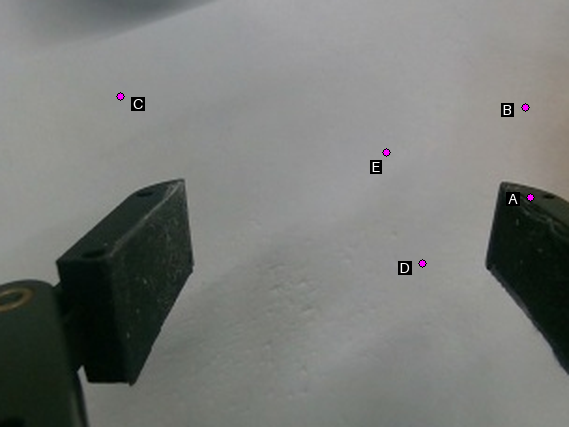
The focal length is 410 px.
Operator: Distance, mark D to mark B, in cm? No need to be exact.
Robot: 9 centimetres.
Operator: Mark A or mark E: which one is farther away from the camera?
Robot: Mark E.
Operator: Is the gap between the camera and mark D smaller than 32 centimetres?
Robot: Yes.
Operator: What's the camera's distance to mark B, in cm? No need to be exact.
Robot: 17 centimetres.
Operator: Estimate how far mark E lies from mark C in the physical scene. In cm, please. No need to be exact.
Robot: 11 centimetres.
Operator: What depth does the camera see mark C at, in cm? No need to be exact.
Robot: 16 centimetres.
